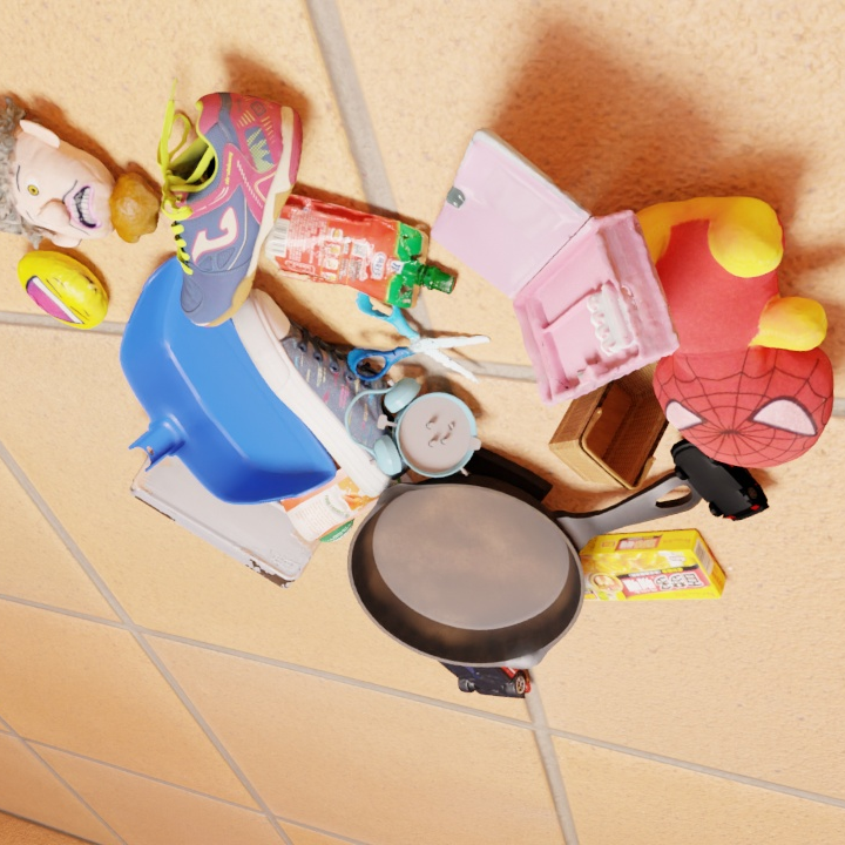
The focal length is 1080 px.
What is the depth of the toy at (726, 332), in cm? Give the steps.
Edge pixels: (726, 197), (750, 468)
True size ≈ 18.7 cm
Size in the image = √((750 − 726)² + (468 − 197)²) = 272 px
Depth = focal length × true size / size in the image = 1080 × 18.7 / 272 = 74.2 cm
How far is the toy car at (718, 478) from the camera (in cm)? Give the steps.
Edge pixels: (685, 439), (751, 516)
True size ≈ 8.4 cm
Size in the image = √((751 − 685)² + (516 − 439)²) = 101 px
Depth = focal length × true size / size in the image = 1080 × 8.4 / 101 = 89.8 cm
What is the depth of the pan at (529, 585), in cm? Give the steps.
Edge pixels: (368, 516), (699, 503)
True size ≈ 31.2 cm
Size in the image = √((699 − 368)² + (516 − 503)²) = 331 px
Depth = focal length × true size / size in the image = 1080 × 31.2 / 331 = 101.8 cm
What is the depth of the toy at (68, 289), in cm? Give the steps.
Edge pixels: (19, 260), (105, 317)
True size ≈ 9.9 cm
Size in the image = √((105 − 19)² + (317 − 260)²) = 103 px
Depth = focal length × true size / size in the image = 1080 × 9.9 / 103 = 103.8 cm
